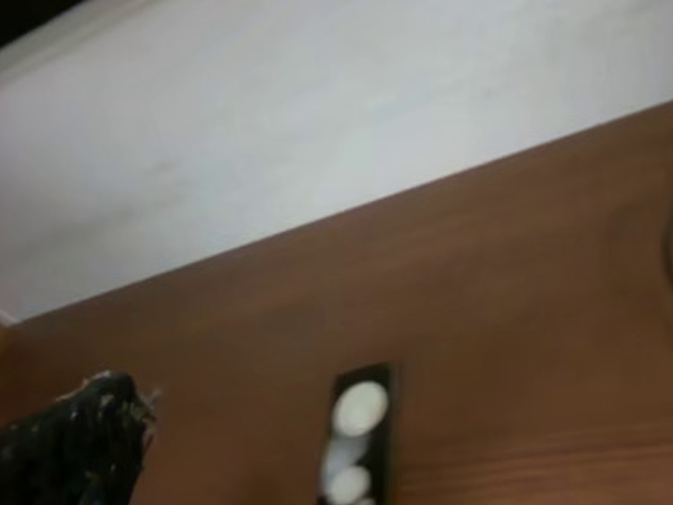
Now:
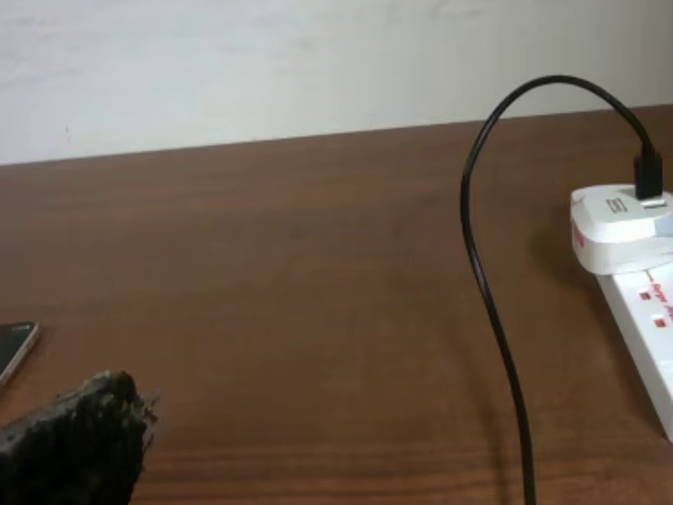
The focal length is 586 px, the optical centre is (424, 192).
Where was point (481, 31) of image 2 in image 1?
[635, 40]
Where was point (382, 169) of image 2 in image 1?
[579, 182]
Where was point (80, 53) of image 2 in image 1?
[330, 144]
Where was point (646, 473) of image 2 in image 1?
out of view
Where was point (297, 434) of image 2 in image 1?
[588, 420]
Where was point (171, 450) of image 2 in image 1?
[513, 438]
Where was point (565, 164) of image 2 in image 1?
out of view
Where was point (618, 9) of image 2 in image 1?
out of view
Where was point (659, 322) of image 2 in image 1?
out of view
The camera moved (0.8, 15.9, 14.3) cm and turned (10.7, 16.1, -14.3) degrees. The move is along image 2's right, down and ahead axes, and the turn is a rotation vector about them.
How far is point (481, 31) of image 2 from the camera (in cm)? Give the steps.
Same point in image 1: (635, 40)
Lens distortion: small
Without the rotation = (635, 40) rotated by (-10.7, -16.1, 14.3) degrees = (475, 190)
Parallax in y = 190 - 31 = 159 px
Pixels from centre = 190 - 192 = -2 px
Depth = (focal length × move down - pixels from centre × move ahead) / parallax = (586 × 15.9 - (-2) × 14.3) / 159 = (9317.4 - (-28.6)) / 159 = 9346 / 159 = 58.8 cm
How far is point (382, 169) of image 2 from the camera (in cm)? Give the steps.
Same point in image 1: (579, 182)
Lens distortion: small
Without the rotation = (579, 182) rotated by (-10.7, -16.1, 14.3) degrees = (397, 308)
Parallax in y = 308 - 169 = 139 px
Pixels from centre = 308 - 192 = 116 px
Depth = (focal length × move down - pixels from centre × move ahead) / parallax = (586 × 15.9 - 116 × 14.3) / 139 = (9317.4 - 1658.8) / 139 = 7658.6 / 139 = 55.1 cm
